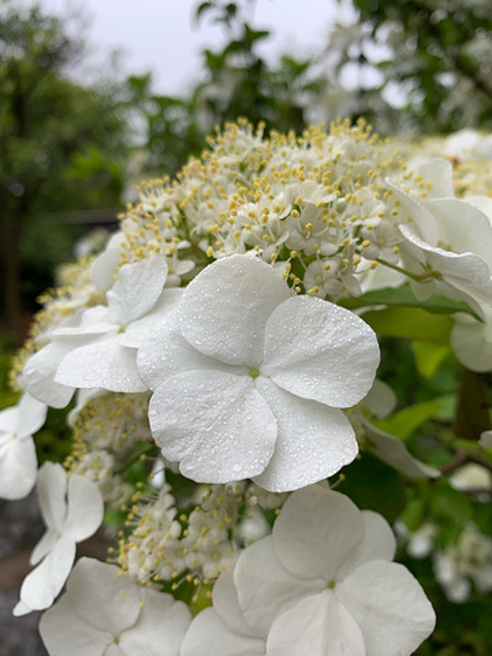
hey which is further back, the blurred white flower at (x=60, y=533) or the white petal at (x=213, y=425)
the blurred white flower
hey which is further back, the green leaf at (x=407, y=301) or the large white floret at (x=256, y=379)
the green leaf
Would a ruler show the large white floret at (x=256, y=379) as wider than 20 millimeters? Yes or no?
yes
Grasp planning: width of the white petal at (x=213, y=425)?
~21 millimeters
